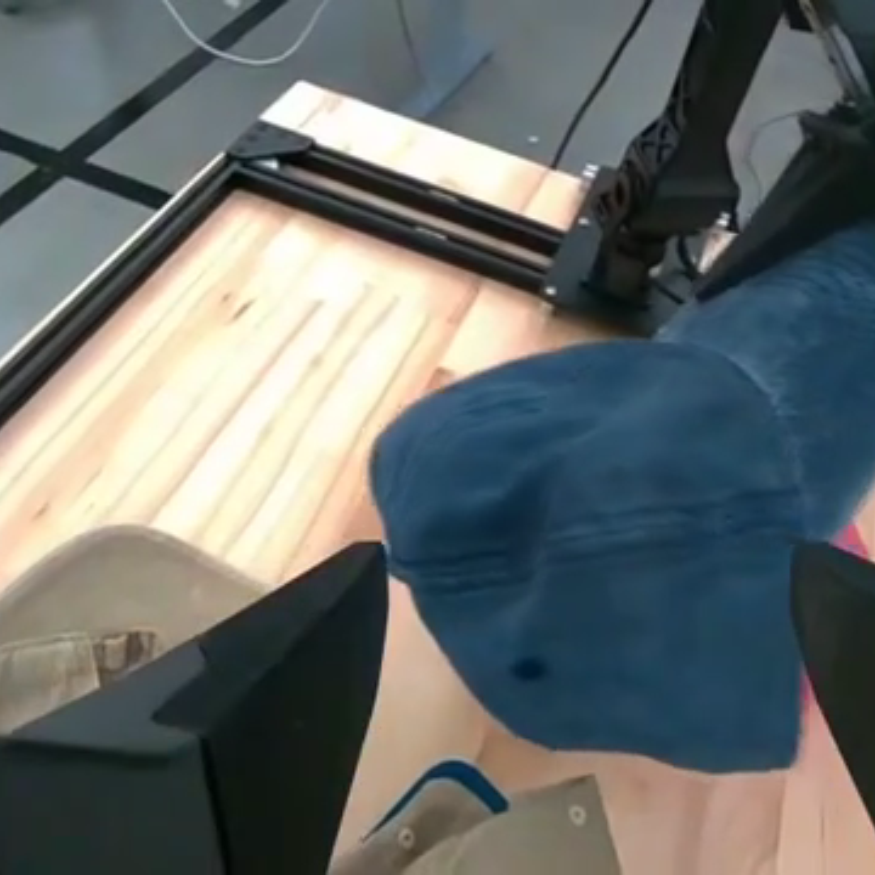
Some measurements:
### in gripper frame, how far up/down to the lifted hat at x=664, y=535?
down: 1.7 in

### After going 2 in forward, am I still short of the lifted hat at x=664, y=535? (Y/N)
Y

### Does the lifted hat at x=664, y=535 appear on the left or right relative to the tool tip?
right

